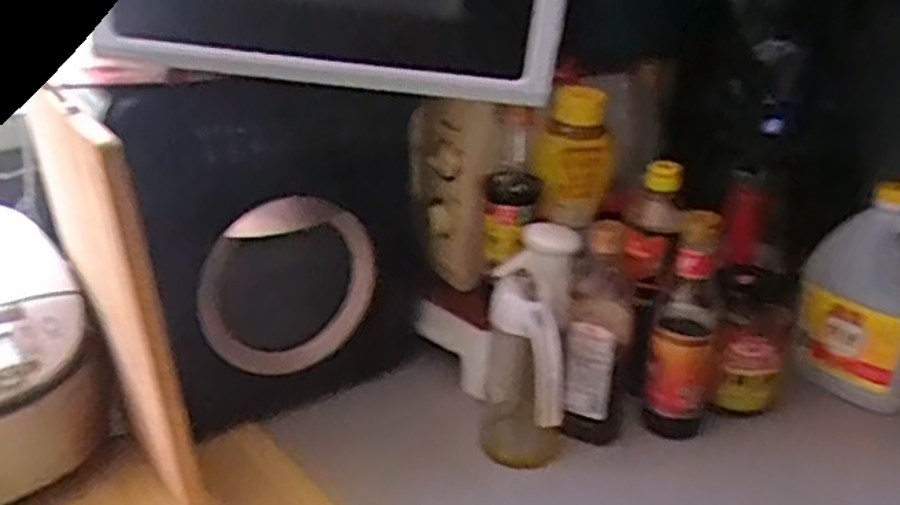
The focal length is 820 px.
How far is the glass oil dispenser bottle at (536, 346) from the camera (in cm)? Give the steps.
Endpoints: (540, 222), (514, 469)
Real size ≈ 25.7 cm
Size in the image = √((540 - 514)² + (469 - 222)²) = 248 px
Depth = focal length × real size / size in the image = 820 × 25.7 / 248 = 85.0 cm
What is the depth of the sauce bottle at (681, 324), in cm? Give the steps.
Endpoints: (704, 211), (669, 438)
Real size ≈ 24.1 cm
Size in the image = √((704 - 669)² + (438 - 211)²) = 230 px
Depth = focal length × real size / size in the image = 820 × 24.1 / 230 = 85.9 cm
